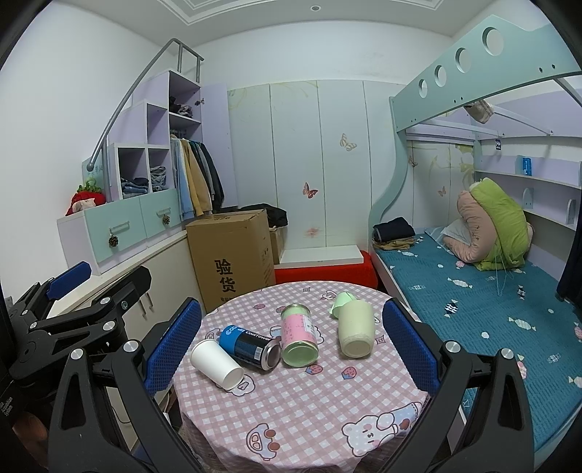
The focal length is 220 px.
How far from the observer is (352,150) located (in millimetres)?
1698

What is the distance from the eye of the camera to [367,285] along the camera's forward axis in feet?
5.23

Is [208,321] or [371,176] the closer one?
[208,321]

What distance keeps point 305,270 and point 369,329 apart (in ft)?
4.07

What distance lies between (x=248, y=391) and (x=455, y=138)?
2.29 m

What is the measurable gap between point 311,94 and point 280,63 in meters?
0.41

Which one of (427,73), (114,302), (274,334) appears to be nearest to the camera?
(114,302)

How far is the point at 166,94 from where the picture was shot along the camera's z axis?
1144mm

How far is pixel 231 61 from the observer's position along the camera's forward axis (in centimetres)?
154.1

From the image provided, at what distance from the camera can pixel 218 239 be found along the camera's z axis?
1.24 metres

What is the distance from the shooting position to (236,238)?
1223mm

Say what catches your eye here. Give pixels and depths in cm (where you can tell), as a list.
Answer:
- small green cup (341, 303)
- tall cardboard box (233, 254): 126.0 cm
- blue-and-black can (251, 346): 37.1 cm
- pink checked cloth (309, 404): 29.3 cm
- cream cup (357, 332): 37.0 cm
- white paper cup (216, 361): 33.6 cm

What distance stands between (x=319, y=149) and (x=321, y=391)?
5.650 feet

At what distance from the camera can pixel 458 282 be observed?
1006mm

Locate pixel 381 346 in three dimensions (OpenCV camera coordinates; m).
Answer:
(0.187, 0.227, 0.398)

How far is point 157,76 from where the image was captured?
1105mm

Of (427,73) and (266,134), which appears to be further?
(266,134)

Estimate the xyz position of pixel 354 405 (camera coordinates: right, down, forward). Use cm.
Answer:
(10.2, 27.0, 27.6)
